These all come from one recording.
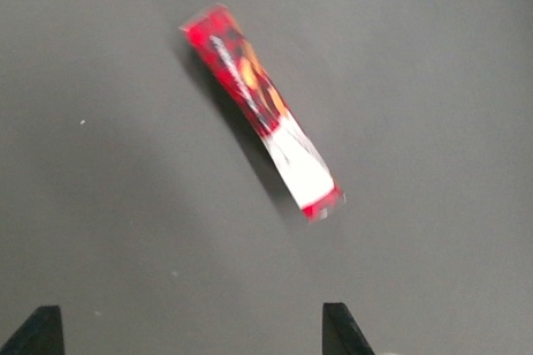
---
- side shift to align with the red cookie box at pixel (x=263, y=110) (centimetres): right 5.0
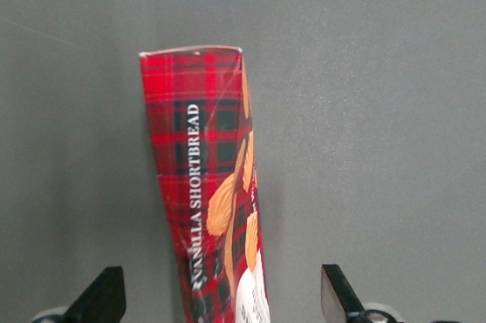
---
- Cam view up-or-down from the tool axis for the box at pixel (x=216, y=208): up
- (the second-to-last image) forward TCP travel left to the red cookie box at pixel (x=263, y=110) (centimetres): 24.4
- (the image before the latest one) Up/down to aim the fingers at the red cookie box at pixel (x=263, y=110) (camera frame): up
